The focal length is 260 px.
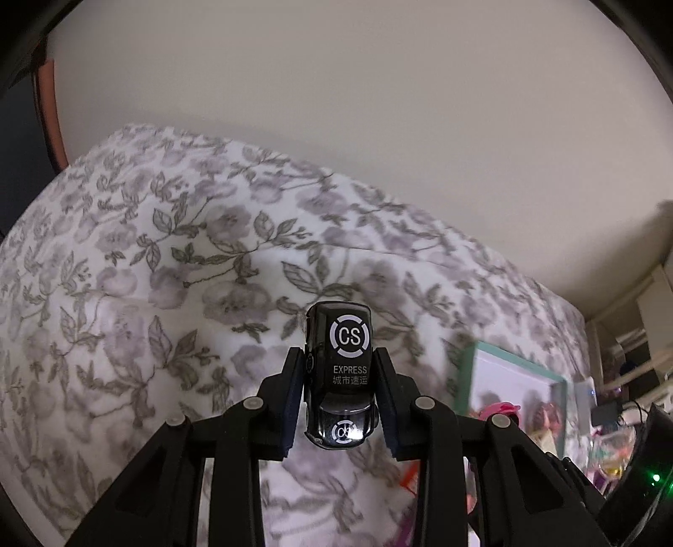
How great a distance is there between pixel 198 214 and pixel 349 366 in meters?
0.308

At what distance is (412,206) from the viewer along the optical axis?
417mm

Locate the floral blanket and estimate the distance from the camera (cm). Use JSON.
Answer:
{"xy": [168, 273], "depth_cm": 25.4}

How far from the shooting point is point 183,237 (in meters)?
0.283

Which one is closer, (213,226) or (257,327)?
(257,327)

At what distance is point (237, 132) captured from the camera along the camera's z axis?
0.415 metres

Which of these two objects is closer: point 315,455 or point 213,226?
point 315,455

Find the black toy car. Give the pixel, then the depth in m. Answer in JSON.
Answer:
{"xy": [339, 370], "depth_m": 0.105}

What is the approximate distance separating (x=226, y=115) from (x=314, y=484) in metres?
0.589

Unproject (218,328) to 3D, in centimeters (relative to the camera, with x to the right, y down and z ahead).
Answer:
(-11.7, 3.9, 24.0)

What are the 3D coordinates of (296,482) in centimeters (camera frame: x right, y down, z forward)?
(-3.5, 17.4, 18.4)

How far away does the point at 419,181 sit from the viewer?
0.396m

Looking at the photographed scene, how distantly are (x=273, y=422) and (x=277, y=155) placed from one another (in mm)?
450

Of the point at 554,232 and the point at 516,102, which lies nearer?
the point at 516,102

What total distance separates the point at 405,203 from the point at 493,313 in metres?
0.231

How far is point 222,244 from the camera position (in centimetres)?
29.1

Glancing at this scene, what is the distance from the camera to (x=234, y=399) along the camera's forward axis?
0.688 feet

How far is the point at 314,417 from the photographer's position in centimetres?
10.5

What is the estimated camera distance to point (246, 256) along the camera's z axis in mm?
287
